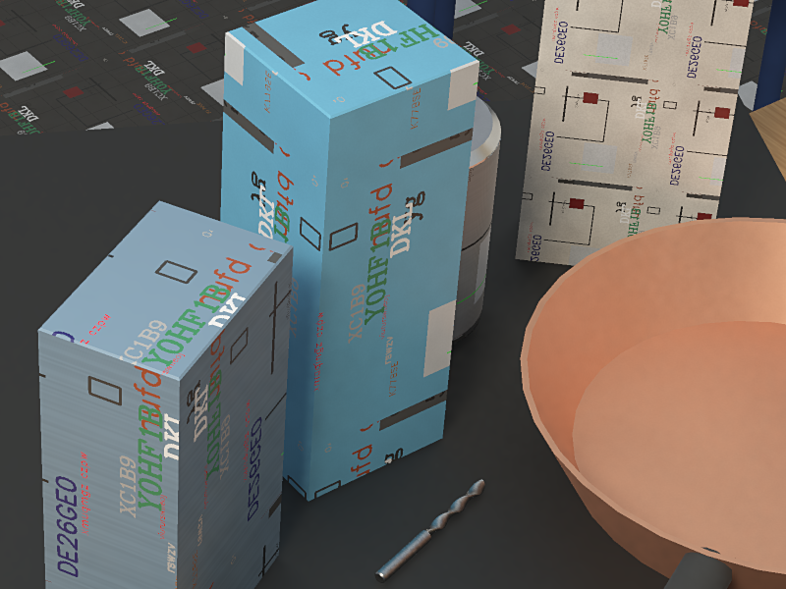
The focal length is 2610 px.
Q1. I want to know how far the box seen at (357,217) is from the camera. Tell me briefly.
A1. Looks like 104 cm.

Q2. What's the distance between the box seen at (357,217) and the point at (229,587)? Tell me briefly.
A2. It's about 16 cm.

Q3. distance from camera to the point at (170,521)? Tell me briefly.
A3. Roughly 97 cm.

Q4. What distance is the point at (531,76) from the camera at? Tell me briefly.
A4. It's about 306 cm away.

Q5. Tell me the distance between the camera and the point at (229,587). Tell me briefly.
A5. Its depth is about 105 cm.

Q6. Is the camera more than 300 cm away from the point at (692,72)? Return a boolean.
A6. False

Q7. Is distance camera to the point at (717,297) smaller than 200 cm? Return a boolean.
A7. True

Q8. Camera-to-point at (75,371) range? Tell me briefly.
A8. Approximately 95 cm.

